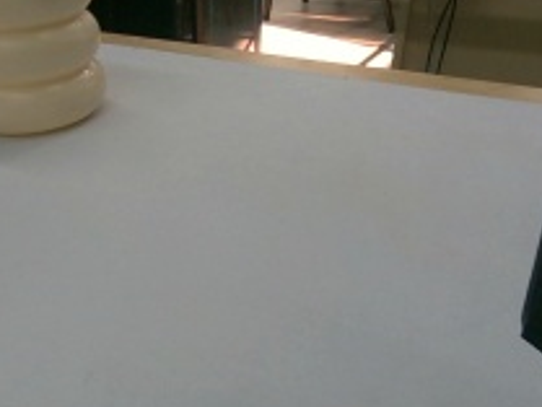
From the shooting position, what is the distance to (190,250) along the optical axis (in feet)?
0.815

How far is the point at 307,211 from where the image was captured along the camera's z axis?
27.9 centimetres

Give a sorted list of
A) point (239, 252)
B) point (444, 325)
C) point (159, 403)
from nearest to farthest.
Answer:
1. point (159, 403)
2. point (444, 325)
3. point (239, 252)

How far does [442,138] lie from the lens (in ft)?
1.168

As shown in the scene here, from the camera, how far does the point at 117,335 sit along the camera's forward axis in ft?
0.654

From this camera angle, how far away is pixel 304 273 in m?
0.236

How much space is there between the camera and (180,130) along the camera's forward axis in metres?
0.362

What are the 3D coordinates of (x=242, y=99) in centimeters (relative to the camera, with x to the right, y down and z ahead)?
(-2.2, -7.5, 41.3)

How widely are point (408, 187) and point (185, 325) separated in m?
0.149

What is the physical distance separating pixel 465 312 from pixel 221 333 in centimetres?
9.2

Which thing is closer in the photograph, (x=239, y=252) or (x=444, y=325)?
(x=444, y=325)

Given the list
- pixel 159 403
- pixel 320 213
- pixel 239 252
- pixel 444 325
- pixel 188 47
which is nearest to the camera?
pixel 159 403

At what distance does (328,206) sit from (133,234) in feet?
0.316

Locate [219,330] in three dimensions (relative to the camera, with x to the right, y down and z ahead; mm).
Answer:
(-19, 47, 205)

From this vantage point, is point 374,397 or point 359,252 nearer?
point 374,397

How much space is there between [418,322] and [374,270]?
0.033 meters

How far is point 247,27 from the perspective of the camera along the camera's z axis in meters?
2.295

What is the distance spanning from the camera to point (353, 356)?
197 mm

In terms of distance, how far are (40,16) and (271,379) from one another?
25.1 centimetres

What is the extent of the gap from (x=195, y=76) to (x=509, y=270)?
0.299 metres

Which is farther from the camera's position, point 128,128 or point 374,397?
point 128,128

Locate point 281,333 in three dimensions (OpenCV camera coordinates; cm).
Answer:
(0.3, 4.7, 20.5)

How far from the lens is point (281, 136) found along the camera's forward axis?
1.177 ft
